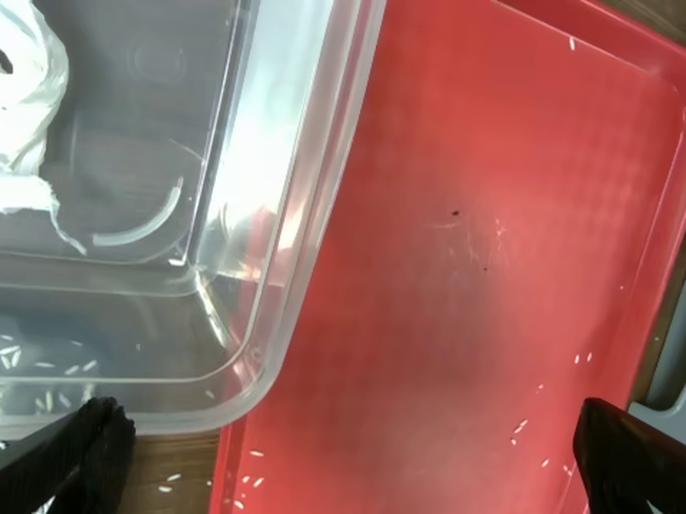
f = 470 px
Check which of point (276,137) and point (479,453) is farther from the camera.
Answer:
Point (479,453)
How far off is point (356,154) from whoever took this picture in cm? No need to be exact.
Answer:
22 cm
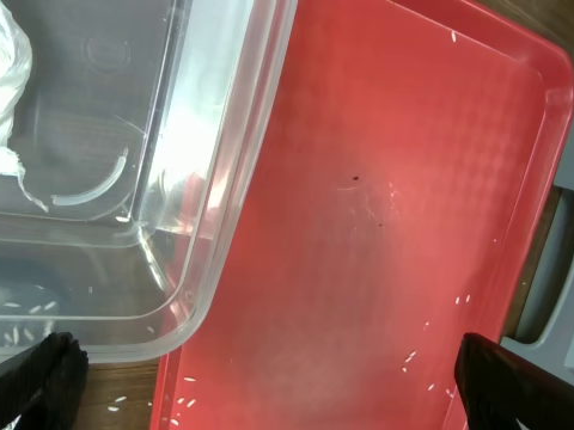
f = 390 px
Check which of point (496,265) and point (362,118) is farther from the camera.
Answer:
Point (496,265)
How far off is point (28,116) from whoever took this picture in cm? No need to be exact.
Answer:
16 cm
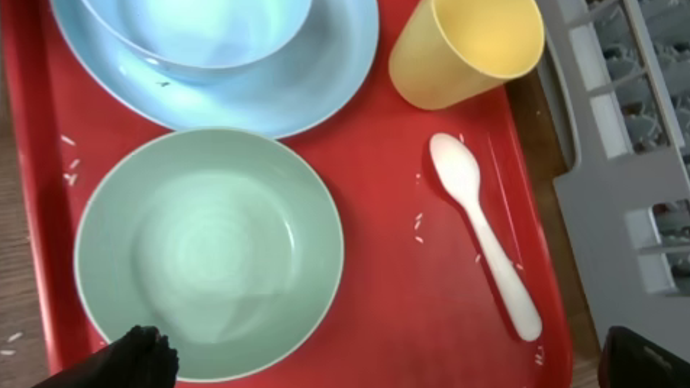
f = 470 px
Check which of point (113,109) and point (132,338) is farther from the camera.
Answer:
Point (113,109)
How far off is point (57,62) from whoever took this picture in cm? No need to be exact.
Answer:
26 cm
